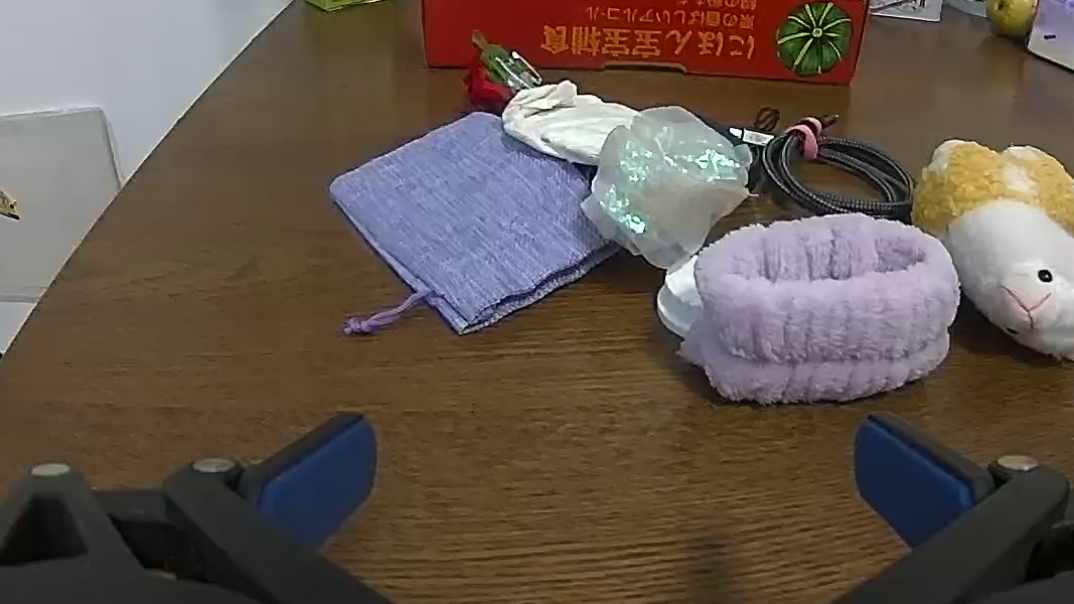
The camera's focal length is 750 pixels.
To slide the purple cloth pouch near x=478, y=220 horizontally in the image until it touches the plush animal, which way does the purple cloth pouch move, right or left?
right
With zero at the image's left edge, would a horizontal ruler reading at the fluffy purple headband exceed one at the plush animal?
no
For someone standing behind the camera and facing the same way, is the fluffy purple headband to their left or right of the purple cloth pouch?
right
